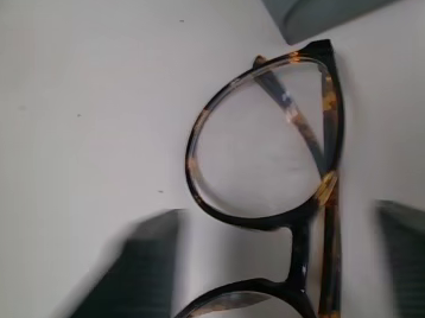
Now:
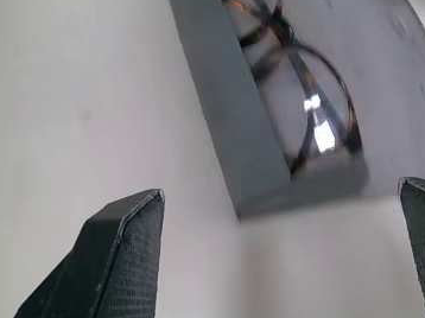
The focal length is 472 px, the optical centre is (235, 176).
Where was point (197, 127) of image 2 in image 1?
out of view
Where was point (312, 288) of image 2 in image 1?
[376, 83]
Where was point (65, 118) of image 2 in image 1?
out of view
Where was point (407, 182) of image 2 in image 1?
on the gripper
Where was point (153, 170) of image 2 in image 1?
out of view
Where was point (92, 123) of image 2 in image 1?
out of view
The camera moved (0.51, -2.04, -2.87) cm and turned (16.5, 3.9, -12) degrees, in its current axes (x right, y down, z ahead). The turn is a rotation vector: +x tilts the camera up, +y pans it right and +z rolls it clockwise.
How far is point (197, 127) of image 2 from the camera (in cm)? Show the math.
In image 1: out of view, so can't triangulate
Depth by eye: about 21.5 cm
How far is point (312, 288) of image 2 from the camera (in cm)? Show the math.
In image 1: (376, 83)
Lens distortion: small
Without the rotation = (376, 83) rotated by (-16.5, -3.9, 12) degrees = (343, 247)
Shift in y = 247 - 288 = -41 px
Pixels from centre = 247 - 176 = 71 px
Depth = (focal length * move down - pixels from centre * move ahead) / shift = (472 * (-2.04) - 71 * (-2.87)) / (-41) = (-962.88 - (-203.77)) / (-41) = -759.11 / (-41) = 18.5 cm
